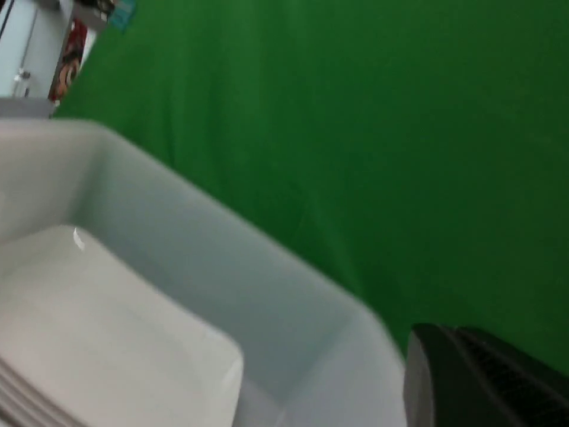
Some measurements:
* **front-most of the point at column 16, row 178, the point at column 258, row 366:** The point at column 16, row 178
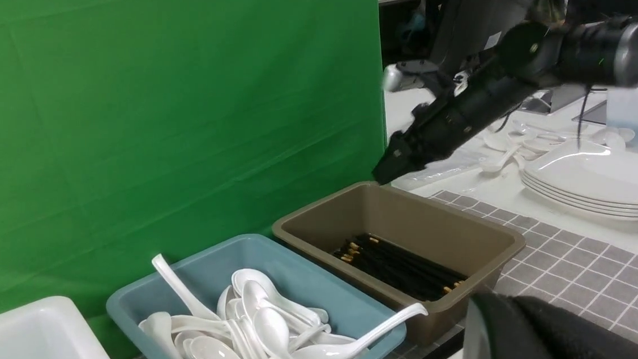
* **front-most of the point at column 260, row 313, the point at column 278, row 31:** The point at column 260, row 313
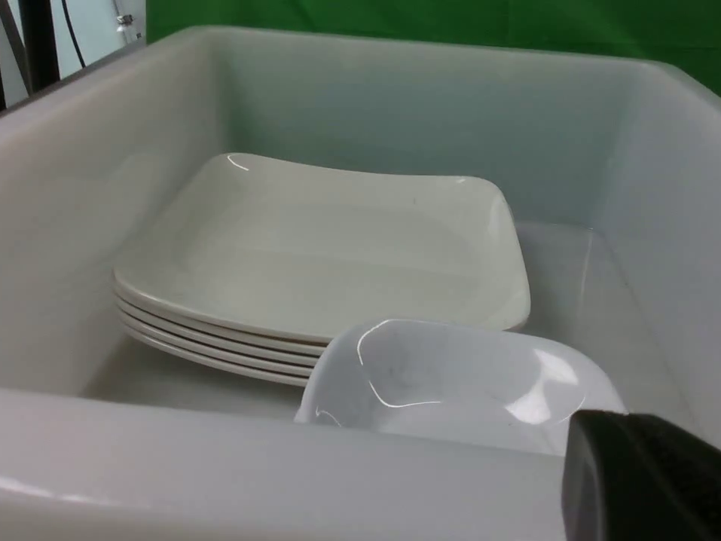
* **front-most of the point at column 258, row 327, the point at column 477, row 187:** The point at column 258, row 327
